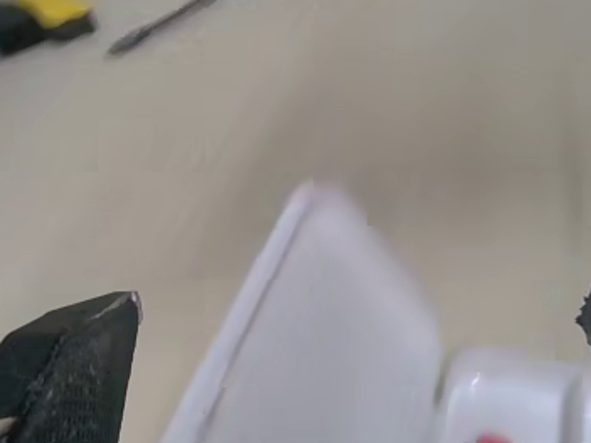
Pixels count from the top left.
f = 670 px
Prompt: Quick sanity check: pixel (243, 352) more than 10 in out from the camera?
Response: no

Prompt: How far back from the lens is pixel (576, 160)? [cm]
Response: Roughly 34.0 cm from the viewpoint.

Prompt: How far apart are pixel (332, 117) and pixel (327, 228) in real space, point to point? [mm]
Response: Just about 198 mm.

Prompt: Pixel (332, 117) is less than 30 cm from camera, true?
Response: no

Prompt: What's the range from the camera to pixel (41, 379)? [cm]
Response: About 6.9 cm.

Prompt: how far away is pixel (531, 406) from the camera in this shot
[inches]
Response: 9.3 in or so.

